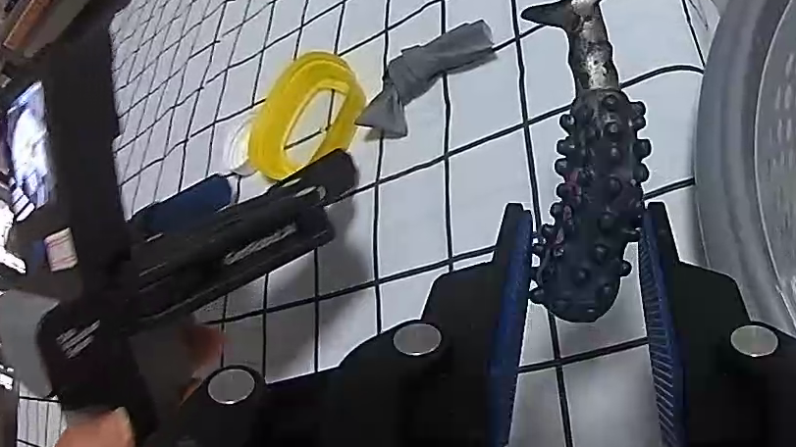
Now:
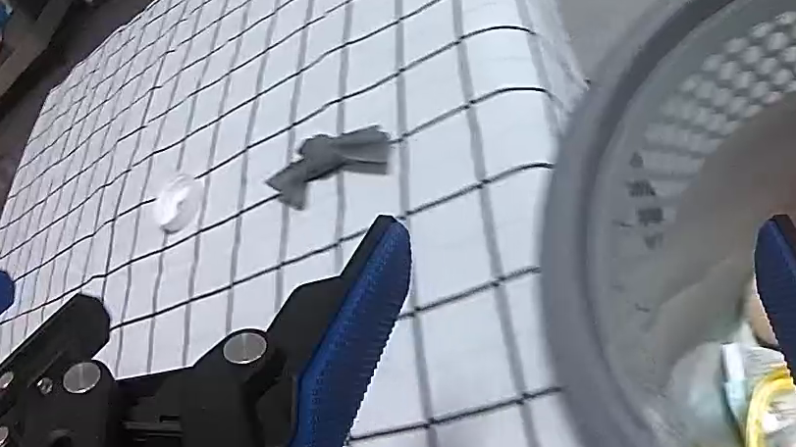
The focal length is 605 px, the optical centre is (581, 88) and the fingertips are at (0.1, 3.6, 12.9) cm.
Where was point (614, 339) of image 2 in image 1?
[777, 253]
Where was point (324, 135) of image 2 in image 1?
[424, 43]
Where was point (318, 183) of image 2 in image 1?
[419, 99]
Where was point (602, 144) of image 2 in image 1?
[761, 44]
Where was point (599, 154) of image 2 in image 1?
[759, 55]
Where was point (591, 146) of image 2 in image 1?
[751, 46]
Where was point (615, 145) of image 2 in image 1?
[773, 46]
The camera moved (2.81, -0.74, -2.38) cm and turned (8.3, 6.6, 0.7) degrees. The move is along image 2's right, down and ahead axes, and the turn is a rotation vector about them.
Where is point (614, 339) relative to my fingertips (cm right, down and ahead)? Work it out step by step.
Match in image 1: (777, 253)
Lens distortion: too large to triangulate
Depth by eye ≈ 17.9 cm
Right of the camera ≈ 1.0 cm
Down from the camera ≈ 7.9 cm
Offset = (right, down, depth) − fingertips = (1.0, 7.9, 17.9) − (0.1, 3.6, 12.9) = (0.9, 4.3, 5.0) cm
Between the fingers? no
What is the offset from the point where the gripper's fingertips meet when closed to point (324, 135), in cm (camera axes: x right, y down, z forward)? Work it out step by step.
Match in image 1: (424, 43)
Lens distortion: too large to triangulate
Depth by eye ≈ 28.2 cm
Right of the camera ≈ -12.8 cm
Down from the camera ≈ 2.4 cm
Offset = (right, down, depth) − fingertips = (-12.8, 2.4, 28.2) − (0.1, 3.6, 12.9) = (-12.9, -1.2, 15.3) cm
Between the fingers? no
